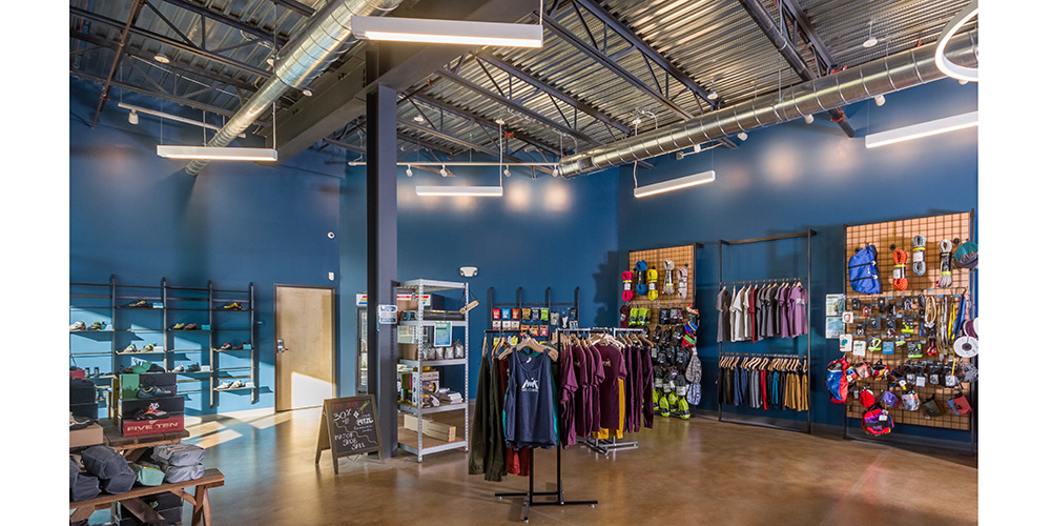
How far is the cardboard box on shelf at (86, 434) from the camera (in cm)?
353.9
